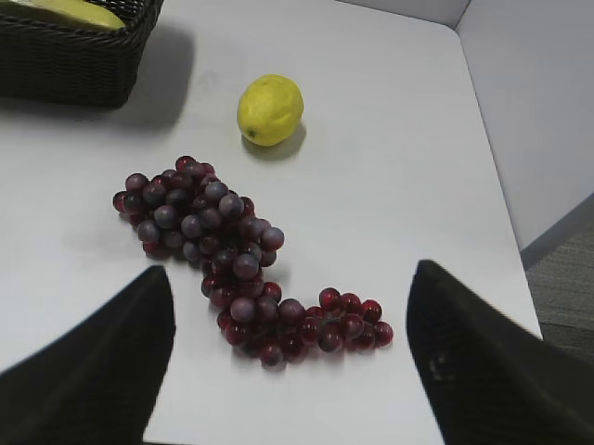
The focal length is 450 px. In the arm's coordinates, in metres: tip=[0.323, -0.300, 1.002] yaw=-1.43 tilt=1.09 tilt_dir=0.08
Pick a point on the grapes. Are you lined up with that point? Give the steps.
Grapes: at (233, 251)
Where the gripper would land if lowered vertically: below the image
Gap right in the image ≈ -0.021 m
Gap up in the image ≈ 0.114 m
Image right, in the arm's axes = (cos(yaw), sin(yaw)) = (cos(-1.43), sin(-1.43)) = (0.140, -0.990)
Image up, in the arm's axes = (-sin(yaw), cos(yaw)) = (0.990, 0.140)
Move = gap right * image right + gap up * image up = -0.021 * (0.140, -0.990) + 0.114 * (0.990, 0.140) = (0.110, 0.037) m
Goal = tip + move = (0.323, -0.300) + (0.110, 0.037) = (0.433, -0.263) m
Length of the move = sqrt(0.110^2 + 0.037^2) = 0.116 m
Lined up (within 0.02 m)? 0.116 >= 0.02, so no
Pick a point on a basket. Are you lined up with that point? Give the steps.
Basket: at (75, 65)
Where the gripper would land if lowered vertically: below the image
Gap right in the image ≈ -0.161 m
Gap up in the image ≈ 0.273 m
Image right, in the arm's axes = (cos(yaw), sin(yaw)) = (cos(-1.43), sin(-1.43)) = (0.140, -0.990)
Image up, in the arm's axes = (-sin(yaw), cos(yaw)) = (0.990, 0.140)
Move = gap right * image right + gap up * image up = -0.161 * (0.140, -0.990) + 0.273 * (0.990, 0.140) = (0.248, 0.198) m
Goal = tip + move = (0.323, -0.300) + (0.248, 0.198) = (0.571, -0.102) m
Length of the move = sqrt(0.248^2 + 0.198^2) = 0.317 m
Lined up (within 0.02 m)? 0.317 >= 0.02, so no
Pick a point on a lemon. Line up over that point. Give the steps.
Lemon: at (270, 110)
Where the gripper would land if lowered vertically: below the image
Gap right in the image ≈ 0.002 m
Gap up in the image ≈ 0.256 m
Image right, in the arm's axes = (cos(yaw), sin(yaw)) = (cos(-1.43), sin(-1.43)) = (0.140, -0.990)
Image up, in the arm's axes = (-sin(yaw), cos(yaw)) = (0.990, 0.140)
Move = gap right * image right + gap up * image up = 0.002 * (0.140, -0.990) + 0.256 * (0.990, 0.140) = (0.254, 0.034) m
Goal = tip + move = (0.323, -0.300) + (0.254, 0.034) = (0.577, -0.266) m
Length of the move = sqrt(0.254^2 + 0.034^2) = 0.256 m
Lined up already (within 0.02 m)? 0.256 >= 0.02, so no
